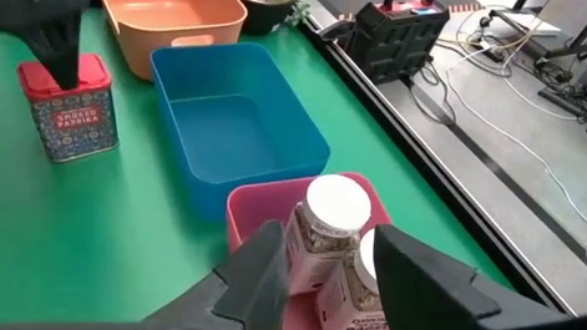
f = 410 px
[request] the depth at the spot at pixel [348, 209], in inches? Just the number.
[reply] 10.7
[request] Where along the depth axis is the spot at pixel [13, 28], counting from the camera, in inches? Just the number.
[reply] 8.8
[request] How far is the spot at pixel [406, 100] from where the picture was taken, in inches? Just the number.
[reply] 90.4
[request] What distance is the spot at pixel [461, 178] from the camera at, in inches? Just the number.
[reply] 76.6
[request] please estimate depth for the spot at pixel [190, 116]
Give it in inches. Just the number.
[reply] 18.3
